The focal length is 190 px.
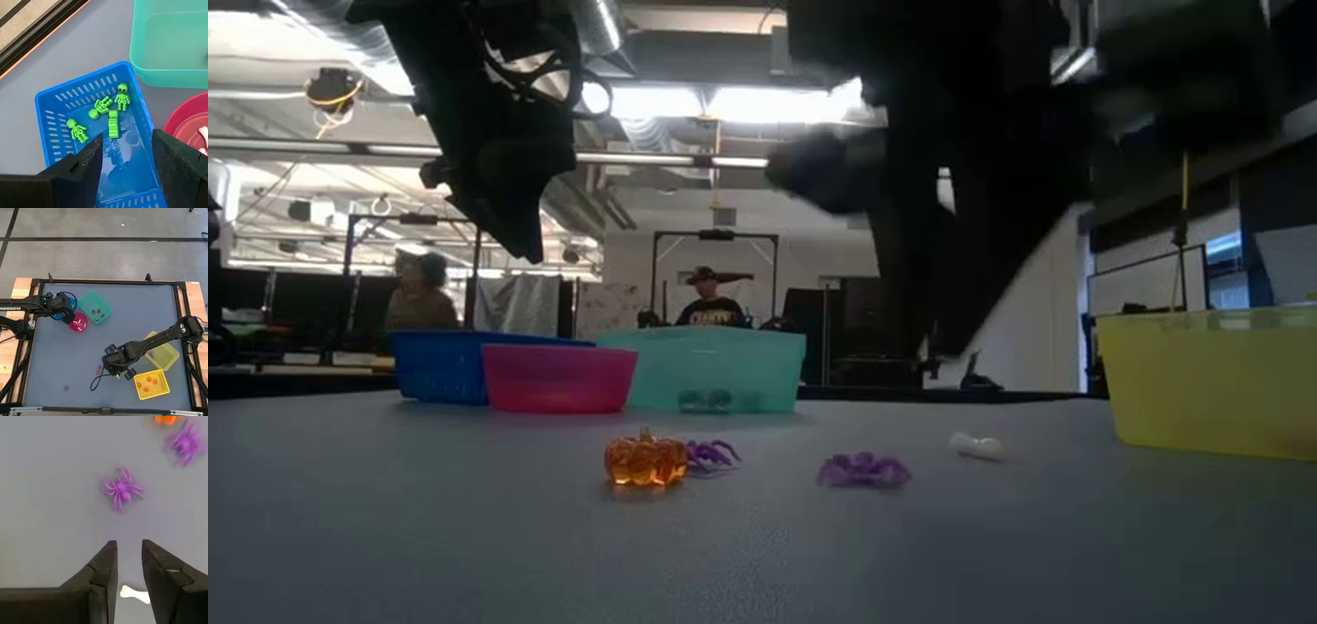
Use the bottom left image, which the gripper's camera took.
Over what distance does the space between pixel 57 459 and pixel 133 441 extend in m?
0.059

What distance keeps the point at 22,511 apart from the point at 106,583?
112mm

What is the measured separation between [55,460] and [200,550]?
137 mm

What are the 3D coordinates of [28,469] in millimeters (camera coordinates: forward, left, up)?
(145, 58, 38)

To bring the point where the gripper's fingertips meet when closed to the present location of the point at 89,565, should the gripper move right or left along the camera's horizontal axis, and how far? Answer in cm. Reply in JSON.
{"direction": "left", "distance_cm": 2.0}

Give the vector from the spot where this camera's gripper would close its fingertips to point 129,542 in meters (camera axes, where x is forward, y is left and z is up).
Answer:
(0.044, -0.007, 0.000)

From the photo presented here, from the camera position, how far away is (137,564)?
0.155 m

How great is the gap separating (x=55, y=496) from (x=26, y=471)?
28 millimetres

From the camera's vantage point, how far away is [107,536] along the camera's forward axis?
0.498 ft

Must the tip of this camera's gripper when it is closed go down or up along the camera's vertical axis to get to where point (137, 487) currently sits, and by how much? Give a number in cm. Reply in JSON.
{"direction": "up", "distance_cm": 4.4}

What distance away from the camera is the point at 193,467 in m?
0.144

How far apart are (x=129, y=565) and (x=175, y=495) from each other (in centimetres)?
6.8

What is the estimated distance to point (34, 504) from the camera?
149 mm

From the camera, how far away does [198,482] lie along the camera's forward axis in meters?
0.146

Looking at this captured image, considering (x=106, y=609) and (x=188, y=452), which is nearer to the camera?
(x=106, y=609)

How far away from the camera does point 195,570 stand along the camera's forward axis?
0.068 meters

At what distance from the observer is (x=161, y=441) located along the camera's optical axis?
5.57 inches

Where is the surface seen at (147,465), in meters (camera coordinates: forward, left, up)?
(0.144, -0.034, 0.042)

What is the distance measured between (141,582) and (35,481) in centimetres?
11.9

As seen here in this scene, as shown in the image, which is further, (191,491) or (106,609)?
(191,491)

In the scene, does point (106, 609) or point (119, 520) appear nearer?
point (106, 609)

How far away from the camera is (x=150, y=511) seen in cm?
14.9

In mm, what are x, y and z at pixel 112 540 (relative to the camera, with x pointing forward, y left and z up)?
(104, -5, -12)

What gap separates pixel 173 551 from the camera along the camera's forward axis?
15.4cm

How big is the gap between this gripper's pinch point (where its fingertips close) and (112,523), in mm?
45
